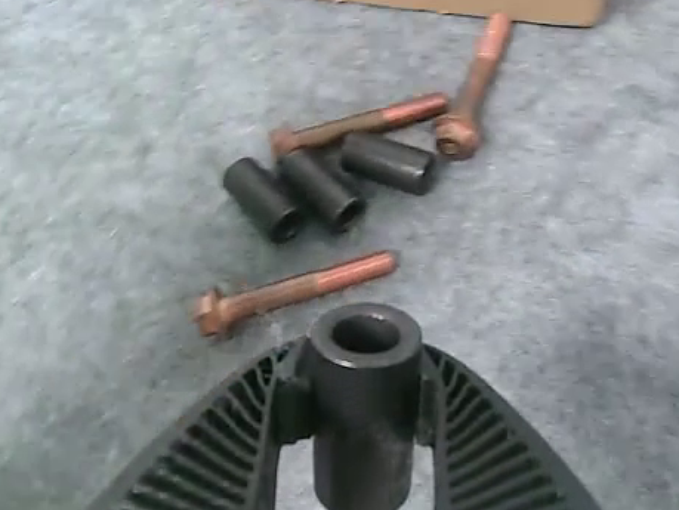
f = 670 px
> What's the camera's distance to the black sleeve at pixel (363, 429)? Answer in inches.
The depth is 4.6 inches.
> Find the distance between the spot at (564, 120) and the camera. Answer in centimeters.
The camera is 26.4 centimeters from the spot at (564, 120).
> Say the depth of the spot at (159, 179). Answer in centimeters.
About 29.7 centimeters from the camera.
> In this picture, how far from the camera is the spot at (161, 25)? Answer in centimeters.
33.7 centimeters from the camera.
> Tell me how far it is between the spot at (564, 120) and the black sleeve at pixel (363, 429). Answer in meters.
My estimate is 0.191 meters.
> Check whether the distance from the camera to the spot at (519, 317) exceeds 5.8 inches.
yes
